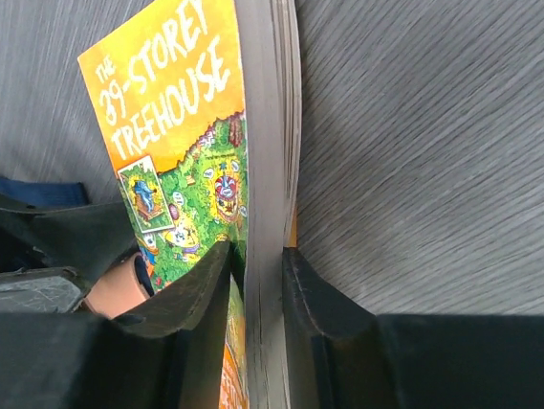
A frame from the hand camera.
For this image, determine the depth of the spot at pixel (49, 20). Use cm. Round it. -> Roughly 23 centimetres
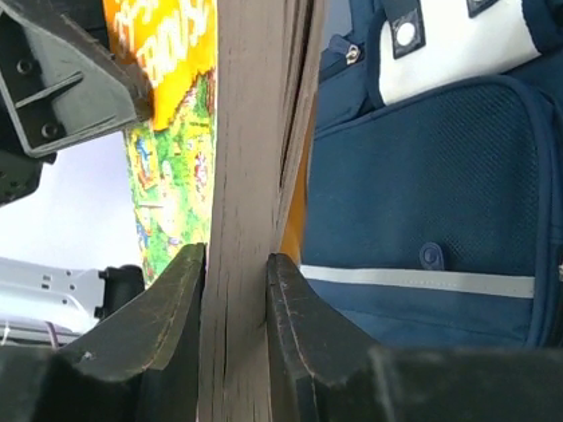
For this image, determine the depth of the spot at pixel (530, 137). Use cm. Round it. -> Roughly 24 centimetres
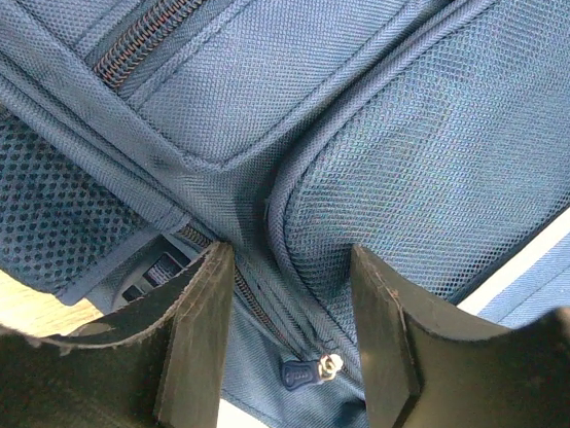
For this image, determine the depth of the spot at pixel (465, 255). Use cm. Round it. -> Roughly 16 centimetres
